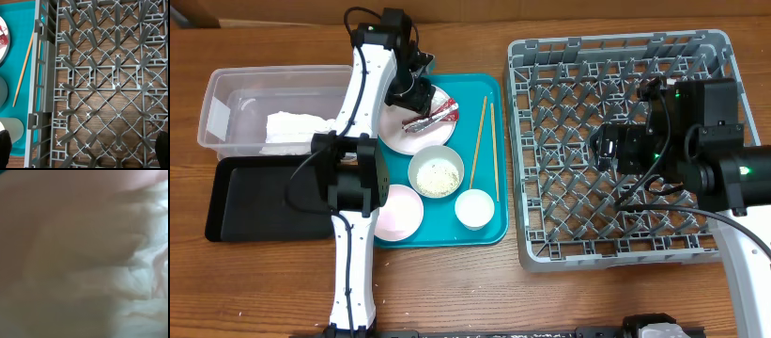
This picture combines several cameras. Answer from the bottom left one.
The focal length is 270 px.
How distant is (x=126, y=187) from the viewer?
9.1 centimetres

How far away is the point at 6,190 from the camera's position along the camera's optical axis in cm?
9.6

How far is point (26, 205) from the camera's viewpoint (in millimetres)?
97

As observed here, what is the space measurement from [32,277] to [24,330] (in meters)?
0.018

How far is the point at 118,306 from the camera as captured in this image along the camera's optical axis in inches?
3.59

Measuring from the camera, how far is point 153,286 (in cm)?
9.1

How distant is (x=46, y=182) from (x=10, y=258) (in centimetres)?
3.1

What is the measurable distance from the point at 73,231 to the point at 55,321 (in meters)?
0.031

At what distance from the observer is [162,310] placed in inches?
3.53

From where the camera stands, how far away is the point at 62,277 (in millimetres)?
96

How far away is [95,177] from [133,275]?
0.118 ft

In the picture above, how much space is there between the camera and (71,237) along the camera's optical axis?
0.313 feet

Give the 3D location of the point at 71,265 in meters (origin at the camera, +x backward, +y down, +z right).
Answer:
(-0.096, 0.004, -0.004)

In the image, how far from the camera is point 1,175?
0.097 metres

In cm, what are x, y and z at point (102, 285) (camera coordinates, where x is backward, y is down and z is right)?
(-9.3, 1.1, 0.7)

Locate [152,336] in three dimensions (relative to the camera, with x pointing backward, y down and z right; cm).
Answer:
(-8.8, 2.8, 2.3)
